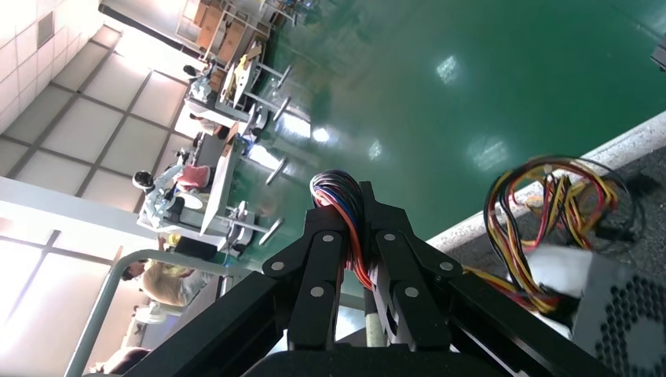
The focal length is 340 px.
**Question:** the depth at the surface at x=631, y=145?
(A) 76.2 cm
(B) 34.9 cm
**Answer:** B

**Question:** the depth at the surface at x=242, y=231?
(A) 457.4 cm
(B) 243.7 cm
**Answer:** A

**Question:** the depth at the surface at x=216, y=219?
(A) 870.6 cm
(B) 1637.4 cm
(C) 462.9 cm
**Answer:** C

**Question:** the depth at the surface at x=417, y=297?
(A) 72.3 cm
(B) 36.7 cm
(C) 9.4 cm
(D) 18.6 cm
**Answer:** C

